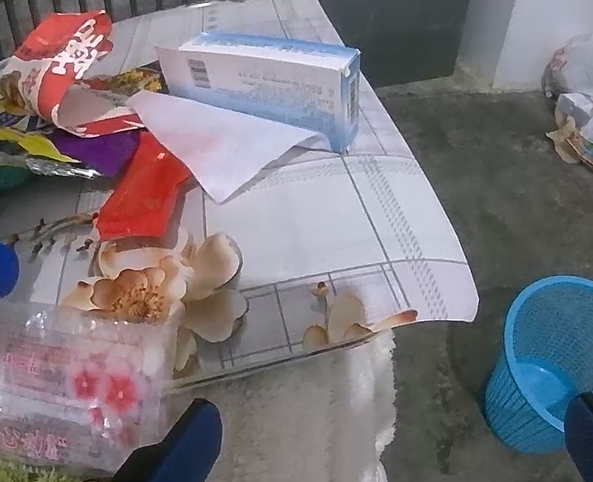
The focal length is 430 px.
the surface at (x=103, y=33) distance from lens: 27.3 centimetres
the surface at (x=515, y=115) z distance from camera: 118.4 centimetres
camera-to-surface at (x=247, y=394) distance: 21.4 centimetres
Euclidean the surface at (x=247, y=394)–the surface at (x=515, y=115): 129.2 centimetres
